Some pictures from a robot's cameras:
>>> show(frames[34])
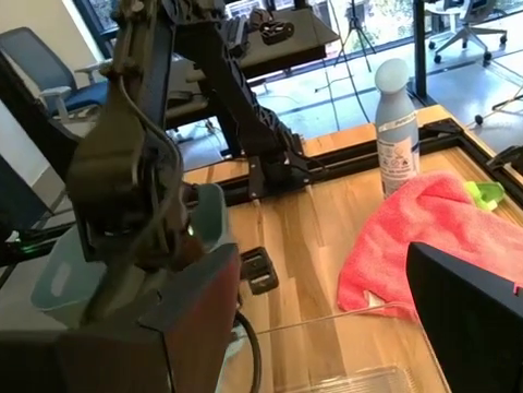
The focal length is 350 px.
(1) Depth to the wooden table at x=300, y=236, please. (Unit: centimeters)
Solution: 61.0
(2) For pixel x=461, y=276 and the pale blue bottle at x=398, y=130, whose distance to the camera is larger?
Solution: pale blue bottle at x=398, y=130
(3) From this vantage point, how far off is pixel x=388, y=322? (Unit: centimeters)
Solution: 43.7
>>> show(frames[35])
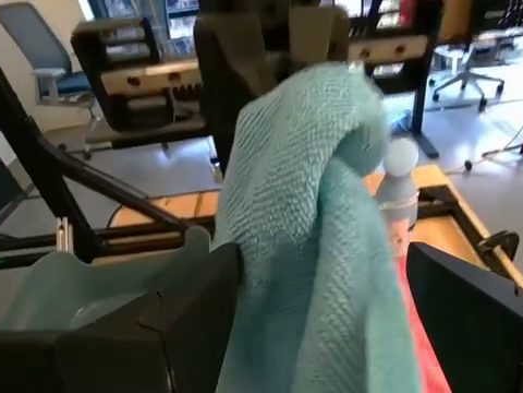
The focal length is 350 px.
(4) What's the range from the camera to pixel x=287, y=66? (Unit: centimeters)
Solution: 16.5
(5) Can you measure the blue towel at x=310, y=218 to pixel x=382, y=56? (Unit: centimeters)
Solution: 13.5
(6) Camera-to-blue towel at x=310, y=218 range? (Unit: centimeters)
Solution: 9.8
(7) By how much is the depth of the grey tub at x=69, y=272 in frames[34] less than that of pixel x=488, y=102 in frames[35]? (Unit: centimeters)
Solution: 239.7
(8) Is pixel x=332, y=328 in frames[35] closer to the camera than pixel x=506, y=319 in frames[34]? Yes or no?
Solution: no
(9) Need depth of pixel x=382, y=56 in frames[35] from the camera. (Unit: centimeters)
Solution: 18.9
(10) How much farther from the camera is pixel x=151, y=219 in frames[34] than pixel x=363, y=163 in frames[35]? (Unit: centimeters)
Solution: 17.6
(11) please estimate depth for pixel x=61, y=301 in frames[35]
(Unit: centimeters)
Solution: 57.1
